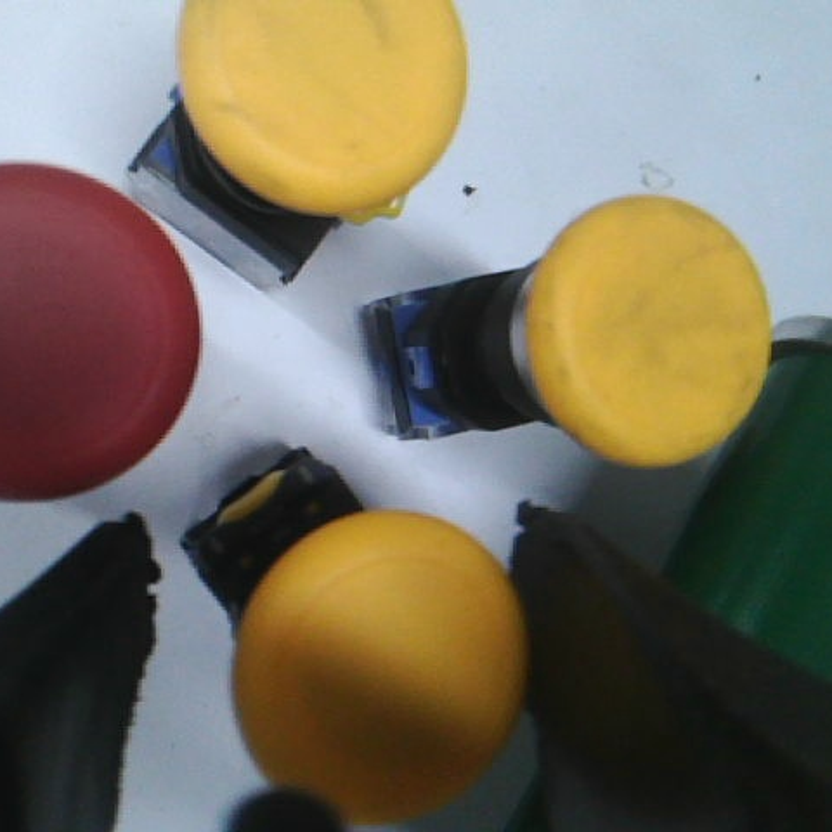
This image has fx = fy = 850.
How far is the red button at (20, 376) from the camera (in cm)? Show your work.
Physical size ≈ 3.8 cm
Opposite edges: (20, 165), (20, 498)
Size in pixels = 498 - 165 = 333 px
Depth = focal length * physical size / size in pixels = 850 * 3.8 / 333 = 9.7 cm
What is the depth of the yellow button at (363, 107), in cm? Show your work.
Physical size ≈ 3.6 cm
Opposite edges: (188, 107), (460, 107)
Size in pixels = 460 - 188 = 272 px
Depth = focal length * physical size / size in pixels = 850 * 3.6 / 272 = 11.2 cm
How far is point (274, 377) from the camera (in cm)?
17.9
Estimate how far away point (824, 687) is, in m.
0.075
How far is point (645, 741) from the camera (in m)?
0.083
